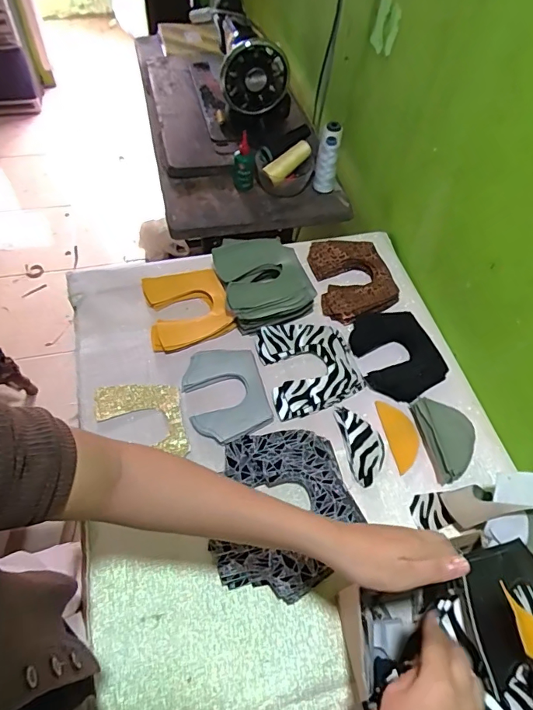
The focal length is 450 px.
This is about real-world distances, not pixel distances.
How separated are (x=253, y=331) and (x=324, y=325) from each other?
0.122m

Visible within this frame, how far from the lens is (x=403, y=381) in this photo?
69.9cm

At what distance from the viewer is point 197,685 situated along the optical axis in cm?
49.3

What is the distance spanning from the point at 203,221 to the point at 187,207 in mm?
75

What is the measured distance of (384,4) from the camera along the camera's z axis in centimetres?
77.7

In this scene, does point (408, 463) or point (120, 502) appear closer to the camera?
point (120, 502)

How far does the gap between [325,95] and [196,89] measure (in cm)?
34.4

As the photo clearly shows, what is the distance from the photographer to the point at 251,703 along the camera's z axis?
48.7 centimetres

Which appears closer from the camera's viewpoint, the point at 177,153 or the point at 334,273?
the point at 334,273

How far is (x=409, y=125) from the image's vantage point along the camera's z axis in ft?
2.597

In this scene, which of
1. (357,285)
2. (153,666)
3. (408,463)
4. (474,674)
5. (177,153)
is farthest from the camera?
(177,153)

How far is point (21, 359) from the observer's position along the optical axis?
5.039 feet

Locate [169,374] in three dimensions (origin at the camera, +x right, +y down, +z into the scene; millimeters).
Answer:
(-149, 31, 698)

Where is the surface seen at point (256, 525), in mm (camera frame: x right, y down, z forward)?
(-9, 146, 386)

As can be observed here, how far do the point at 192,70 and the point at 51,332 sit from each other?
963 mm

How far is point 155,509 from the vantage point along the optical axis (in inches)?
14.79

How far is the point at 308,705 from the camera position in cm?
48.8

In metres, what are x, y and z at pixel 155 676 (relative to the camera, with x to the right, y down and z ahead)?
(-0.122, 0.352, 0.495)

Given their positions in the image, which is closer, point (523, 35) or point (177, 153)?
point (523, 35)

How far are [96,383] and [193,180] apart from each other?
1.693 ft

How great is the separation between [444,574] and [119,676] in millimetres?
371

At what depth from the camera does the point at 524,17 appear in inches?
20.82

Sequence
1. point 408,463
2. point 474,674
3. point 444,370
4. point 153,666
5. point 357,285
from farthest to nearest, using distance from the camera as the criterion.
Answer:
point 357,285
point 444,370
point 408,463
point 153,666
point 474,674
